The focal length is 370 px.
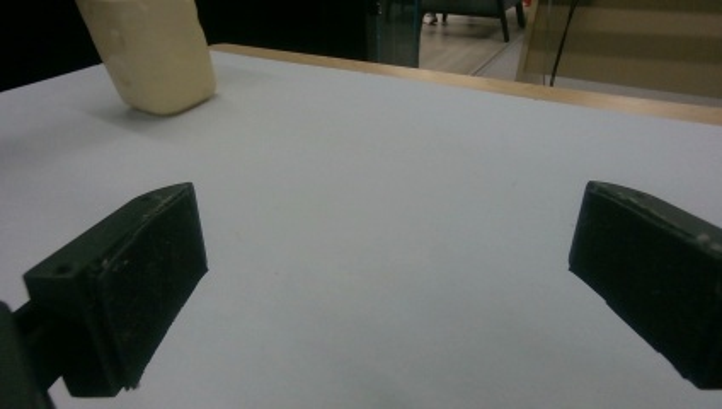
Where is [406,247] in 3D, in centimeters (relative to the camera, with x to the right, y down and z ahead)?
(2.6, 2.5, 21.5)

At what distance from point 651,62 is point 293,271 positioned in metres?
1.537

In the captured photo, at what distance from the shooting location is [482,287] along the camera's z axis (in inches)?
7.41

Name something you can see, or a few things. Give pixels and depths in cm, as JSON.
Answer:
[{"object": "cup", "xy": [157, 51], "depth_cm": 34.8}]

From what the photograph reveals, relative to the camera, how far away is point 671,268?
65 mm

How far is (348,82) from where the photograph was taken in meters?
0.441

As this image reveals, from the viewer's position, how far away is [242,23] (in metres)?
1.357

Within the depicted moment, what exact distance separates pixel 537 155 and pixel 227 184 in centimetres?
23.8

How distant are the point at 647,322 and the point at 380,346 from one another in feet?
0.371

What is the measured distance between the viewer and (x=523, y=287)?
186mm

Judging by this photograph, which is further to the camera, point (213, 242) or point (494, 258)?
point (213, 242)

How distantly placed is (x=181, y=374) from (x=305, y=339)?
2.18 inches

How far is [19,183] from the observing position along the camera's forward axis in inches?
11.71

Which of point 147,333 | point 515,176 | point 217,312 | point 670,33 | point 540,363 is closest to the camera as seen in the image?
point 147,333

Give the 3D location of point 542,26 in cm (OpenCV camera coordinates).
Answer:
(67.1, -65.5, 135.5)

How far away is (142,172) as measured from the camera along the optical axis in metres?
0.300

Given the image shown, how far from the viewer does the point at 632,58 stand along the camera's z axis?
125.9cm

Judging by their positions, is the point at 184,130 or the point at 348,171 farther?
the point at 184,130
